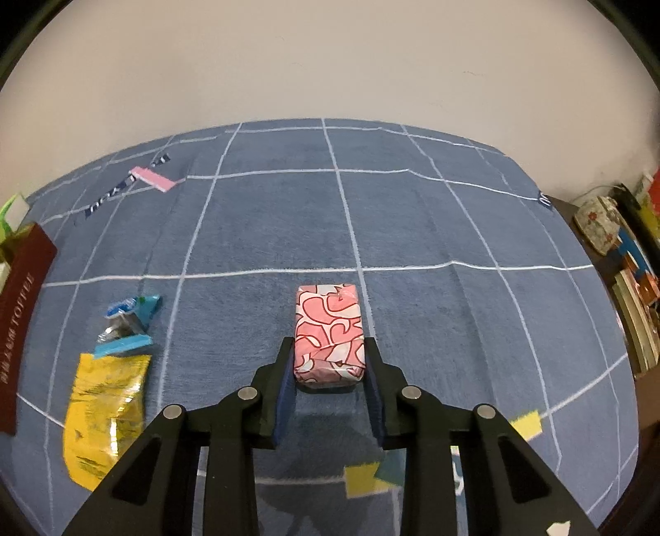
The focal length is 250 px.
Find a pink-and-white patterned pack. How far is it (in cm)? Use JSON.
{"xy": [327, 333], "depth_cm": 11.1}
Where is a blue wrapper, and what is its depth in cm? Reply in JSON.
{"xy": [126, 321], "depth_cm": 11.4}
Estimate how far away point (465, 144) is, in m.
0.334
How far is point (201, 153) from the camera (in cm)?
26.5
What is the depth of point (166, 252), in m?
0.172
